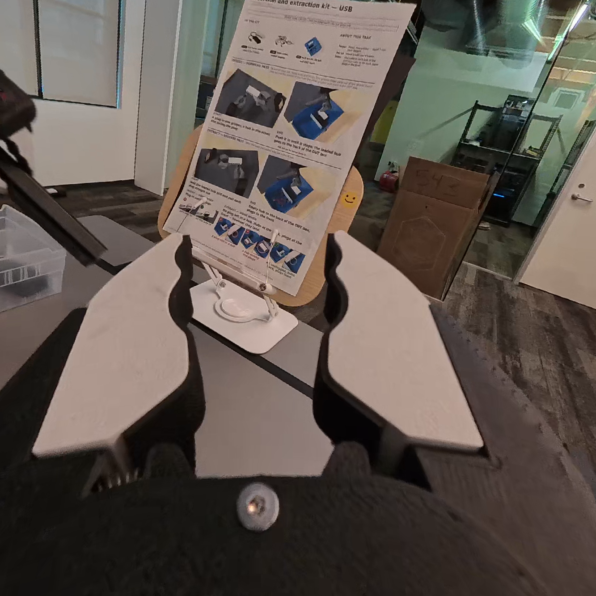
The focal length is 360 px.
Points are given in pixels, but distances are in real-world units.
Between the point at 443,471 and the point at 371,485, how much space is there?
0.014 m

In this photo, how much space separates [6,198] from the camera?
8.188ft

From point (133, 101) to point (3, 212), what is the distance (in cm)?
321.6

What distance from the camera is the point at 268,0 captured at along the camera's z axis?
52.7 cm

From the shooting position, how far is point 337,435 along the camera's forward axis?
80 mm

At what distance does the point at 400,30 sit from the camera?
46.3cm

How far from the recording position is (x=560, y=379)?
234.2cm

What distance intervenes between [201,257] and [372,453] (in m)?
0.560

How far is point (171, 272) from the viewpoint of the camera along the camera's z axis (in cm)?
10.0

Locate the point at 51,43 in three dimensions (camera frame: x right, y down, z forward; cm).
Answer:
(-191.6, -197.7, 238.0)

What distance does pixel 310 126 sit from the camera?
0.526m

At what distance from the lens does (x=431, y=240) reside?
273.7cm

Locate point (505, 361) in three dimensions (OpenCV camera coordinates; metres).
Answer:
(1.200, 0.346, 2.340)

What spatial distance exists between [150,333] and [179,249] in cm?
3.7

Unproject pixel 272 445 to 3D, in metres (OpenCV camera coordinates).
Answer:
(-0.039, 0.185, 0.491)

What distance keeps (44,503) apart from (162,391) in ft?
0.077

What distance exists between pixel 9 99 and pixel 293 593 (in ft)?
1.154

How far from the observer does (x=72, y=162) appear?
2.884 metres
